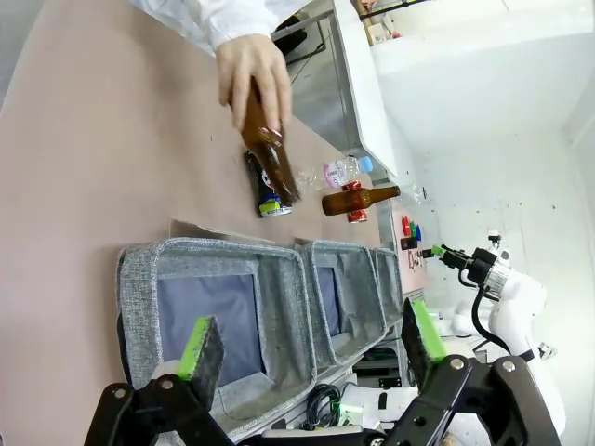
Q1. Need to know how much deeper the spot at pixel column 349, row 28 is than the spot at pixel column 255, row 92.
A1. 1.219 m

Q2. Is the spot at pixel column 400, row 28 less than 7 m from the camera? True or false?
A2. True

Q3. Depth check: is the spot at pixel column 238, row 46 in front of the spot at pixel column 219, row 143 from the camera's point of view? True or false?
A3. True

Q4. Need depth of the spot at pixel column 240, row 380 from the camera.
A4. 0.457 m

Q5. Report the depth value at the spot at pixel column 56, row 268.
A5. 0.268 m

